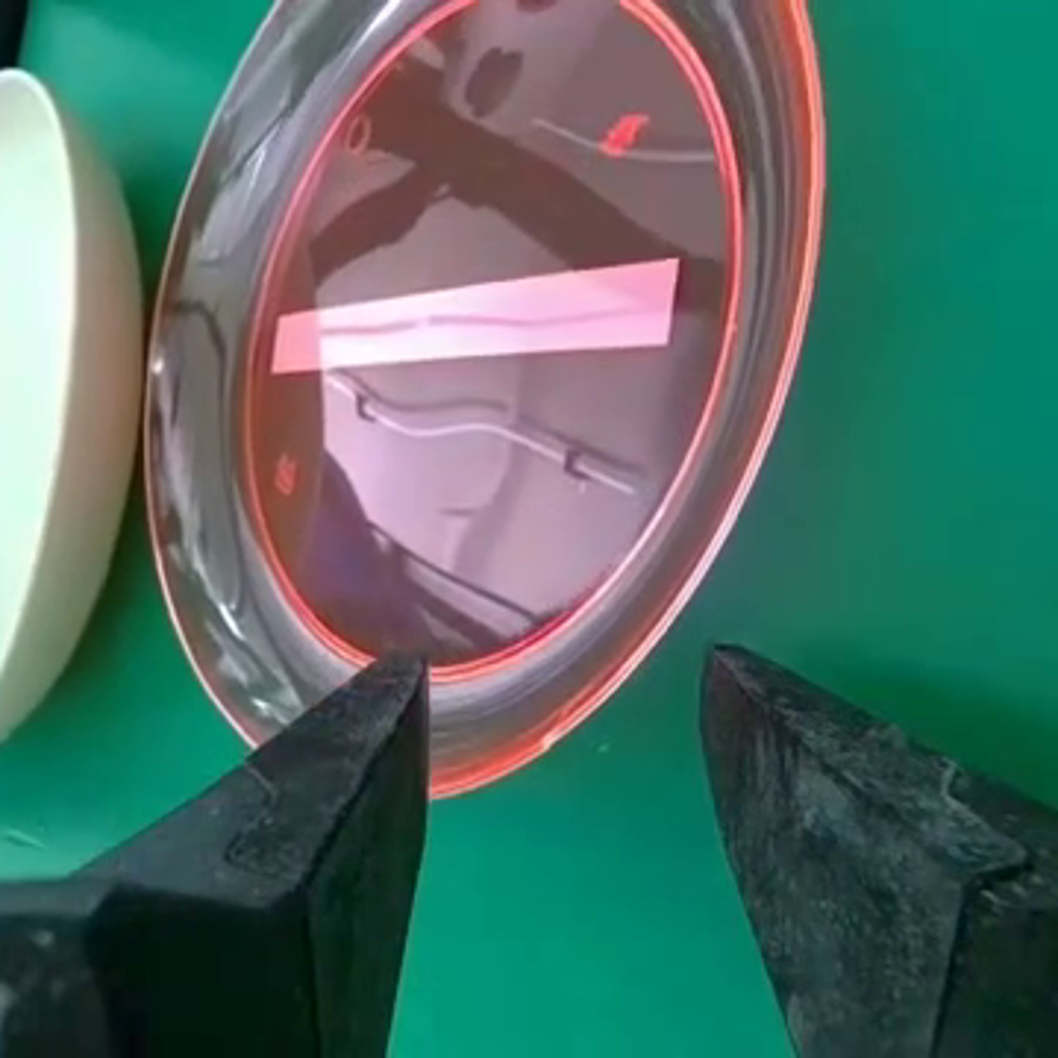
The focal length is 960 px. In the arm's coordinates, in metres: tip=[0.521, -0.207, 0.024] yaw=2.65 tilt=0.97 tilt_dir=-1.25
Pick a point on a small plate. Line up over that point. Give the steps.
Small plate: pixel (480, 383)
Where the gripper would land: (672, 712)
Offset right in the image ≈ -0.033 m
Offset up in the image ≈ 0.056 m
Image right, in the arm's axes = (cos(yaw), sin(yaw)) = (cos(2.65), sin(2.65)) = (-0.882, 0.472)
Image up, in the arm's axes = (-sin(yaw), cos(yaw)) = (-0.472, -0.882)
Move = offset right × image right + offset up × image up = -0.033 × (-0.882, 0.472) + 0.056 × (-0.472, -0.882) = (0.003, -0.065) m
Target = tip + move = (0.521, -0.207) + (0.003, -0.065) = (0.524, -0.272) m
Distance to move = √(0.003² + (-0.065)²) = 0.065 m
Lined up to begin with (within 0.02 m)? 0.065 ≥ 0.02, so no
